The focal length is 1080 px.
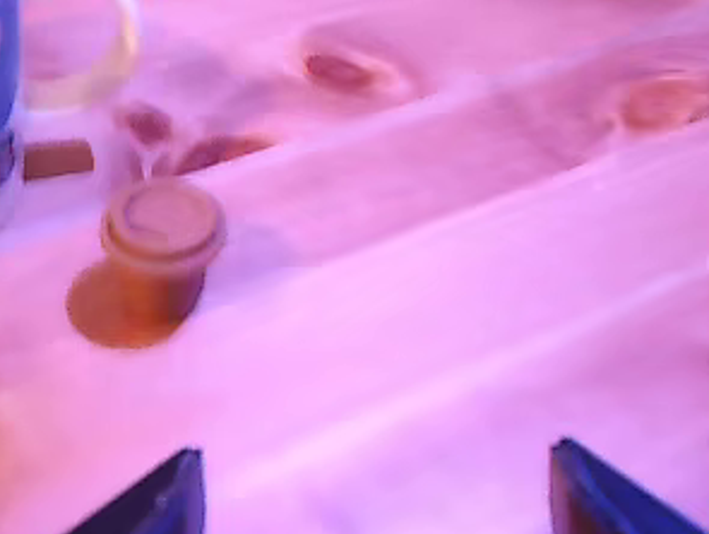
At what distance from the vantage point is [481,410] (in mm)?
278

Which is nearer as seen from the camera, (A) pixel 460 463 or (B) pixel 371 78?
(A) pixel 460 463

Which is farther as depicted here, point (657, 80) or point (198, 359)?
point (657, 80)

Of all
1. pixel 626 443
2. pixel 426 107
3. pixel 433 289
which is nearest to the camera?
pixel 626 443

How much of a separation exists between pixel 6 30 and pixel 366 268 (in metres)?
0.11

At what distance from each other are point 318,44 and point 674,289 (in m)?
0.14

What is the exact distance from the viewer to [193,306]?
28.4cm

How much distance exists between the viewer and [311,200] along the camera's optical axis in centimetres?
31.6

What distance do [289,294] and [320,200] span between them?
37 millimetres

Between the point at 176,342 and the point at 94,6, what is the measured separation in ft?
0.46

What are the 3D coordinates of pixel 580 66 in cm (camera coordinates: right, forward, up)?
(7.8, 37.4, 6.9)

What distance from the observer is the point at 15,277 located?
28.4 cm

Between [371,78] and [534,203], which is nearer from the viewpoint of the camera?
[534,203]

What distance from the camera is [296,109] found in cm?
34.0

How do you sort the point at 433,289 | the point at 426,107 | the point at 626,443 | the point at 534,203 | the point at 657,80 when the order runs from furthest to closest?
1. the point at 657,80
2. the point at 426,107
3. the point at 534,203
4. the point at 433,289
5. the point at 626,443

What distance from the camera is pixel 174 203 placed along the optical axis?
26.8 cm

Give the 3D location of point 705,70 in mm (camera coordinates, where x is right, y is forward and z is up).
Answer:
(123, 382, 69)

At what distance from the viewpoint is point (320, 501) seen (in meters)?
0.26

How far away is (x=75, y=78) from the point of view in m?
0.29

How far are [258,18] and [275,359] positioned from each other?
141mm

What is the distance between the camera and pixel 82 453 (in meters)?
0.25

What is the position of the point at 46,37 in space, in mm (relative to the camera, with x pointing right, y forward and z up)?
(-99, 346, 74)

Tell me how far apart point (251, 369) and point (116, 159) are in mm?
82
